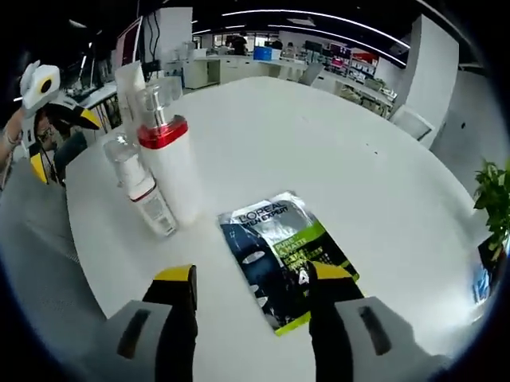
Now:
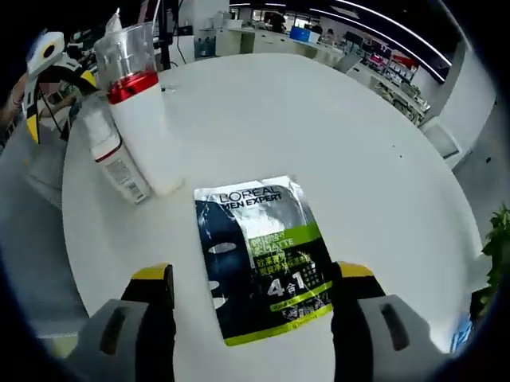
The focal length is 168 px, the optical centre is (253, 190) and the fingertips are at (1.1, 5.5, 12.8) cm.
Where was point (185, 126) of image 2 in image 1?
[197, 161]
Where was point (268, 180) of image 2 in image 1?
[273, 198]
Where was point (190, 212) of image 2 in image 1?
[219, 235]
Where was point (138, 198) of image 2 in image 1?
[167, 231]
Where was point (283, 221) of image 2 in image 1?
[294, 227]
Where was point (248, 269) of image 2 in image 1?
[278, 268]
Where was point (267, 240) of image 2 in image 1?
[286, 243]
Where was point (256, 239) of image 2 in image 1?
[278, 244]
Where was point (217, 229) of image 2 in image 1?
[245, 244]
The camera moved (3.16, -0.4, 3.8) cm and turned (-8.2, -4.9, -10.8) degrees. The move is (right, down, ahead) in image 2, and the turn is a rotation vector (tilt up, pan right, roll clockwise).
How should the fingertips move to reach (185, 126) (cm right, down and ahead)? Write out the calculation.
In image 1: (197, 161)
Lens distortion: too large to triangulate
Depth ≈ 23.3 cm
Right of the camera ≈ -10.6 cm
Down from the camera ≈ -10.1 cm
From the fingertips = (right, down, depth) - fingertips = (-10.6, -10.1, 23.3) - (1.1, 5.5, 12.8) = (-11.7, -15.6, 10.5) cm
If I closed now, would that point be between the fingertips? no
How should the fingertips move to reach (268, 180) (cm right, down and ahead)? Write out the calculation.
In image 1: (273, 198)
Lens distortion: small
Without the rotation = (273, 198) rotated by (8.2, 4.9, 10.8) degrees = (288, 179)
Disparity in x = 288 - 268 = 20 px
Pixels from centre = 288 - 253 = 35 px
Depth = (focal length · move right - pixels from centre · move ahead) / disparity = (168 · 3.16 - 35 · 3.8) / 20 = (530.88 - 133) / 20 = 397.88 / 20 = 19.9 cm
Right of the camera = (x - centre x) · depth / focal length = (268 - 253) · 19.9 / 168 = 1.8 cm
Down from the camera = (y - centre y) · depth / focal length = (180 - 190) · 19.9 / 168 = -1.2 cm
From the fingertips = (right, down, depth) - fingertips = (1.8, -1.2, 19.9) - (1.1, 5.5, 12.8) = (0.7, -6.7, 7.1) cm
If I closed now, would that point be between the fingertips? no
